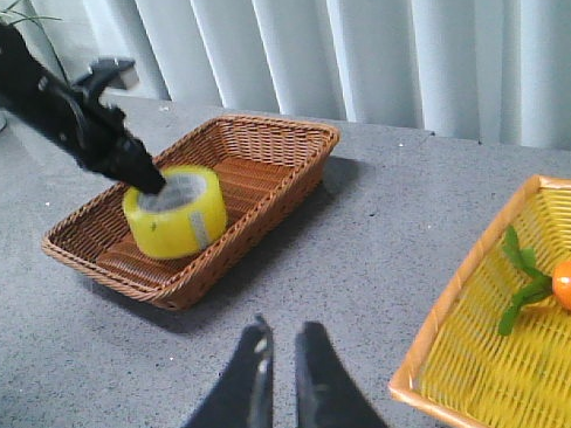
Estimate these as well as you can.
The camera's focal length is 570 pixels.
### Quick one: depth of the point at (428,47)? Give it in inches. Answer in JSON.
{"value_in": 29.5}

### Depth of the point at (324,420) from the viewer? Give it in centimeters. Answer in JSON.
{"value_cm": 7.7}

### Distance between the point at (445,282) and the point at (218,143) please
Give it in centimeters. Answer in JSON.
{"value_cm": 41.9}

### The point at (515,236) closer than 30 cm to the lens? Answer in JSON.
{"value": false}

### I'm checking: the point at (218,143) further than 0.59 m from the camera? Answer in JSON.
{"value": true}

